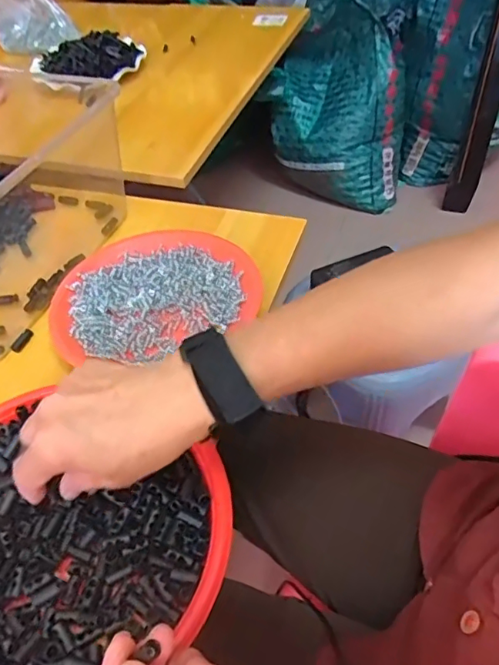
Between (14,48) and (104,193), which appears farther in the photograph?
(14,48)

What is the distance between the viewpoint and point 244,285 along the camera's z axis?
503 millimetres

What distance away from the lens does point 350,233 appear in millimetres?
1565

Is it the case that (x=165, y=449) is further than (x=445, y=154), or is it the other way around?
(x=445, y=154)

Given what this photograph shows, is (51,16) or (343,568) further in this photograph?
(51,16)

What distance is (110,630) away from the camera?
12.40 inches

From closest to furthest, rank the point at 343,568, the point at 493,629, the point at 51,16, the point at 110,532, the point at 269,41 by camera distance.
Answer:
the point at 493,629 → the point at 110,532 → the point at 343,568 → the point at 51,16 → the point at 269,41

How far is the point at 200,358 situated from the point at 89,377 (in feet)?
0.250

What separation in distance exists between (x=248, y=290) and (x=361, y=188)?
3.297 ft

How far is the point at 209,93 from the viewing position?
1.308 meters

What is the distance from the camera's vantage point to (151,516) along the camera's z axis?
0.351 metres

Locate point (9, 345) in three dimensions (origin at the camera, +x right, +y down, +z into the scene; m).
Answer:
(-0.228, 0.013, 0.498)

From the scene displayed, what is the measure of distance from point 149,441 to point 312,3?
1.335 m

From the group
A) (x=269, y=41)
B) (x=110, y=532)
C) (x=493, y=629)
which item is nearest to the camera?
(x=493, y=629)

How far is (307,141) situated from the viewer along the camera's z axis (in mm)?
1375

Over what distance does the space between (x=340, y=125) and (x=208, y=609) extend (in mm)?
1272

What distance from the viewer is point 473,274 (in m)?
0.288

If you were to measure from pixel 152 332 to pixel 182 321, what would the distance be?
0.099ft

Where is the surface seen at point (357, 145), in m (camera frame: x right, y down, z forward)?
(0.272, -0.471, 1.361)

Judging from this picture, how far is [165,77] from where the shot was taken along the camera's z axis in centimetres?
128.0

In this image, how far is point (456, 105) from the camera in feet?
4.347

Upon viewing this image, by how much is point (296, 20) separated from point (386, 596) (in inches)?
40.20

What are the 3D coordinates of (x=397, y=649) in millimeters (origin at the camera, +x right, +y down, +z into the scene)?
(107, 230, 378)
